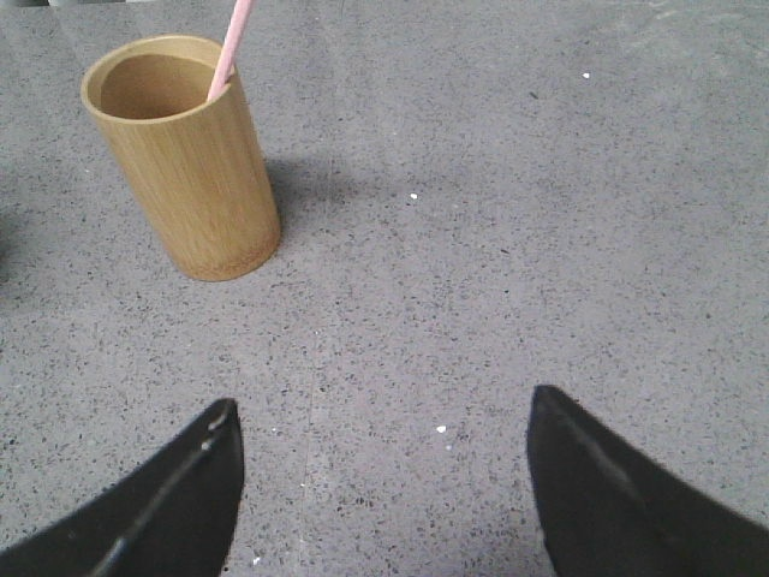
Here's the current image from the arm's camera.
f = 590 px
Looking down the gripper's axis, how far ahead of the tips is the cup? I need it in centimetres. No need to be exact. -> Approx. 21 cm.
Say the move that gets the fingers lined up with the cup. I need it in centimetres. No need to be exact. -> Left 10 cm, up 2 cm.
